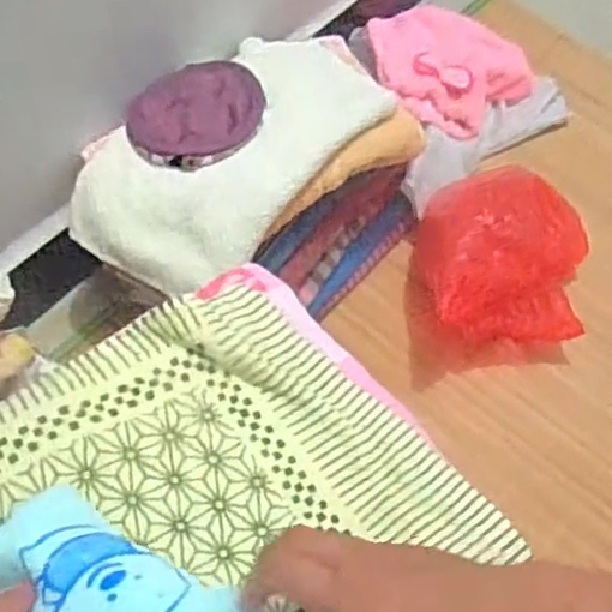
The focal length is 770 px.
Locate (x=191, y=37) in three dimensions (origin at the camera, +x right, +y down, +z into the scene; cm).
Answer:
(-12.8, -29.8, 93.2)

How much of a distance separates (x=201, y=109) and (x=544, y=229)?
388 mm

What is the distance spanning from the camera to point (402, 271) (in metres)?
0.940

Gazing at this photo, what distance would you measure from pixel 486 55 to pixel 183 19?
41.5 centimetres

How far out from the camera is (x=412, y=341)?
0.901m

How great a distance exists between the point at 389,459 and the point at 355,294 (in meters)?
0.448

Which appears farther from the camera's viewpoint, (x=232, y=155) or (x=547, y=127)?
(x=547, y=127)

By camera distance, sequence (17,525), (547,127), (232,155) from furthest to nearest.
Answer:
(547,127) > (232,155) > (17,525)

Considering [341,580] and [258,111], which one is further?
[258,111]

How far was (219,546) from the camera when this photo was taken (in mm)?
458

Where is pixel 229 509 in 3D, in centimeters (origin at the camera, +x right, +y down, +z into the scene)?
(-4.8, 12.8, 46.8)

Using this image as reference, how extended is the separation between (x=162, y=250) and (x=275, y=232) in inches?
4.25

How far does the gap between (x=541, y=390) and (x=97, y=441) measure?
21.68 inches

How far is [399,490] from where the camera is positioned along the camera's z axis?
48.4cm

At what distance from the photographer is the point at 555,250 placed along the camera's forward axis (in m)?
0.866

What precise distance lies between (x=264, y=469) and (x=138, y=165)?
391 mm

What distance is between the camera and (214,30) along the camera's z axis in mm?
947

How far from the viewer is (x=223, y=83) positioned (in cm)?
81.0

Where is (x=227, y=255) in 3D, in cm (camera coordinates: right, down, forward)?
(-7.3, -4.4, 73.6)

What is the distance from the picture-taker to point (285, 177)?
0.743m

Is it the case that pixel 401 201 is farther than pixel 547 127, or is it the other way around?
pixel 547 127

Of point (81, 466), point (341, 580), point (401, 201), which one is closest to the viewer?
point (341, 580)

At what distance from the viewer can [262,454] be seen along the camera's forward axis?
0.488 metres
